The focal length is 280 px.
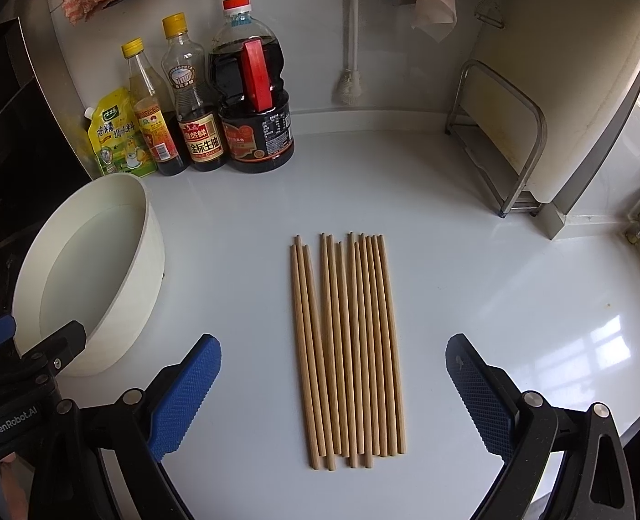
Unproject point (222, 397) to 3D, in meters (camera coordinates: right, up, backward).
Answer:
(-0.095, -0.131, -0.236)

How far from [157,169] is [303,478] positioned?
1.695 ft

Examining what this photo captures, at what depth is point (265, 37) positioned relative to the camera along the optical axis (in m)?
0.255

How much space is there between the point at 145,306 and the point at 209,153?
0.246 meters

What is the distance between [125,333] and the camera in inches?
9.24

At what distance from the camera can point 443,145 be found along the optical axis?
0.430 meters

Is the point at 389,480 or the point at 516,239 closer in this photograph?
the point at 389,480

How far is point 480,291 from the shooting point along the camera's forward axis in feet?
0.925

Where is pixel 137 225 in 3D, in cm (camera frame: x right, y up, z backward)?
(-25.4, 4.9, -33.0)

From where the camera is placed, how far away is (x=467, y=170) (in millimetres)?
393

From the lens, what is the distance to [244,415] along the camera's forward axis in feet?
0.743

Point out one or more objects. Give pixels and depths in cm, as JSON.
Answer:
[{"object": "cutting board", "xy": [504, 138], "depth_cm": 30.0}]

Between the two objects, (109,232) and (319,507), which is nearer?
(319,507)

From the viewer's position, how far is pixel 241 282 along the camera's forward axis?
303 mm

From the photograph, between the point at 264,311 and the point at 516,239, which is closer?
the point at 264,311

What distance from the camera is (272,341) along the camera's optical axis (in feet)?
0.871

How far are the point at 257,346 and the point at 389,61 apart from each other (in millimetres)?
440

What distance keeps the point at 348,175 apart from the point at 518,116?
0.840ft
